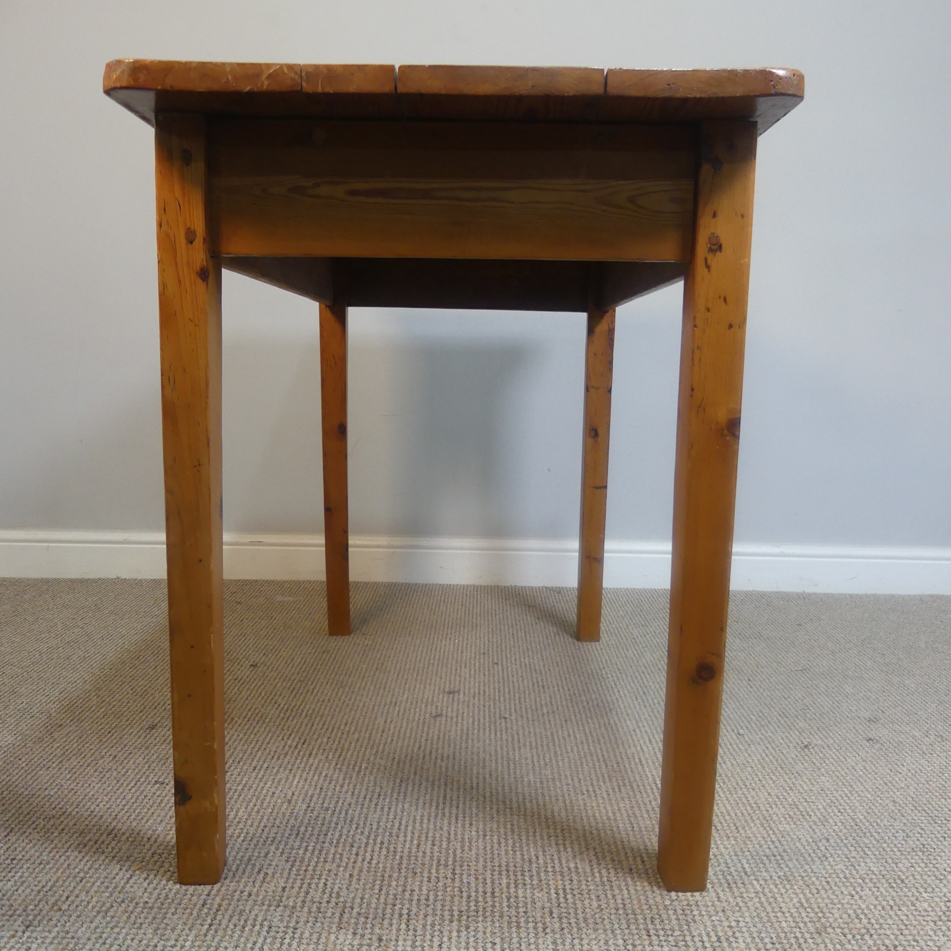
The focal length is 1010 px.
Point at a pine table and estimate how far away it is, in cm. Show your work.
Pixel: (457, 242)
Endpoints: (434, 65), (668, 887)
Size in pixels = √((668 - 434)² + (887 - 65)²) = 855 px
True size ≈ 83.6 cm
Distance = focal length × true size / size in pixels = 1010 × 83.6 / 855 = 98.8 cm
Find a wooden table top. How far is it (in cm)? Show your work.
Pixel: (455, 92)
Endpoints: (103, 88), (802, 97)
Size in pixels = √((802 - 103)² + (97 - 88)²) = 699 px
True size ≈ 62.5 cm
Distance = focal length × true size / size in pixels = 1010 × 62.5 / 699 = 90.3 cm
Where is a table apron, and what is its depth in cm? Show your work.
Pixel: (453, 188)
Endpoints: (209, 185), (692, 192)
Size in pixels = √((692 - 209)² + (192 - 185)²) = 483 px
True size ≈ 46.9 cm
Distance = focal length × true size / size in pixels = 1010 × 46.9 / 483 = 98.1 cm
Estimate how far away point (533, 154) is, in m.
0.974
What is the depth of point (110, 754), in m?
1.277
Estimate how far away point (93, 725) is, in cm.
135.6
